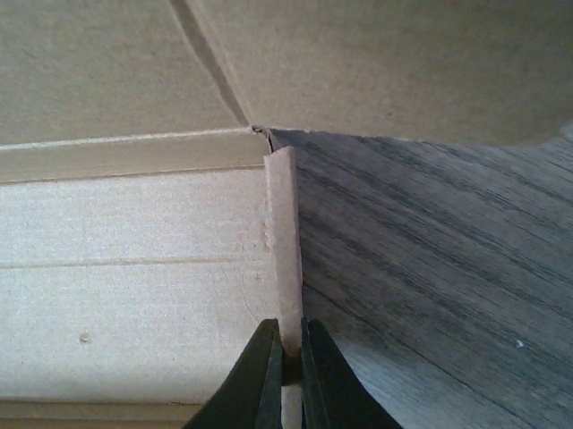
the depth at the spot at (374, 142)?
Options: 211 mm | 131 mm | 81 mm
131 mm
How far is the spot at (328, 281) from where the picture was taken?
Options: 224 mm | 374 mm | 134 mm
134 mm
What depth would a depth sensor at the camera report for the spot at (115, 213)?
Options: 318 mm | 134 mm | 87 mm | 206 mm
134 mm
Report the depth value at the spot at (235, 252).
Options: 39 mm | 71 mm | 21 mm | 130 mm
130 mm
